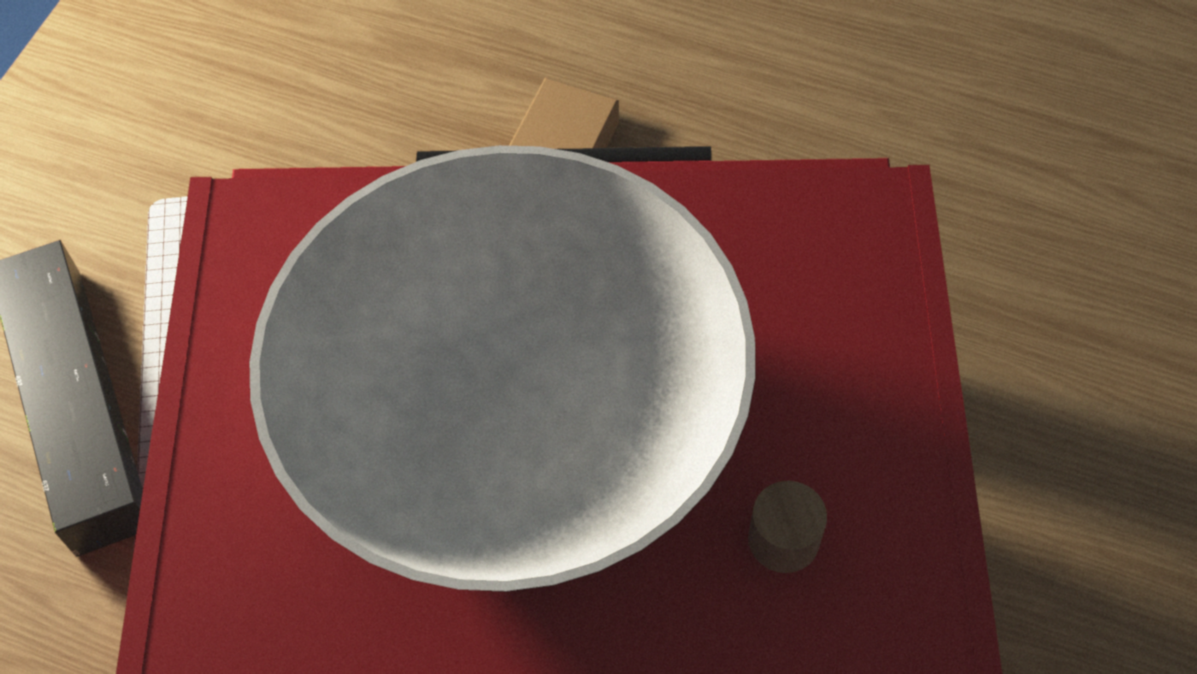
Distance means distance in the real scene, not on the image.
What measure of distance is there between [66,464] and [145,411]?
65mm

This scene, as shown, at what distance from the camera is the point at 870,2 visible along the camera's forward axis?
0.97 metres

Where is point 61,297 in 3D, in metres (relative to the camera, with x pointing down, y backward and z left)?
(-0.022, -0.827, 0.295)

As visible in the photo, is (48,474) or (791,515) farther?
(48,474)

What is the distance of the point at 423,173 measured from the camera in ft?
1.64

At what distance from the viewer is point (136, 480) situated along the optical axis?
2.618ft

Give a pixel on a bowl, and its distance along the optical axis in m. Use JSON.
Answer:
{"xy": [502, 368], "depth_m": 0.506}

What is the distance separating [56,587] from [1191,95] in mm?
720

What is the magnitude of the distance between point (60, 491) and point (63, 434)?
3.3 cm

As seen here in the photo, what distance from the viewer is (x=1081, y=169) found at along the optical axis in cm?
90.3

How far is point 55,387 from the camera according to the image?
80.0 centimetres

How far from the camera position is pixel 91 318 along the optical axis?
855 millimetres

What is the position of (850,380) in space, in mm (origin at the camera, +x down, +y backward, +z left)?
(14, -506, -85)

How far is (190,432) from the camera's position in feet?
1.64

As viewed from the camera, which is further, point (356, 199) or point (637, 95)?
point (637, 95)

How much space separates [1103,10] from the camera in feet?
3.16

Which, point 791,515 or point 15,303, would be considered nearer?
point 791,515

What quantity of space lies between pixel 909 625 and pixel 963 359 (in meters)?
0.40
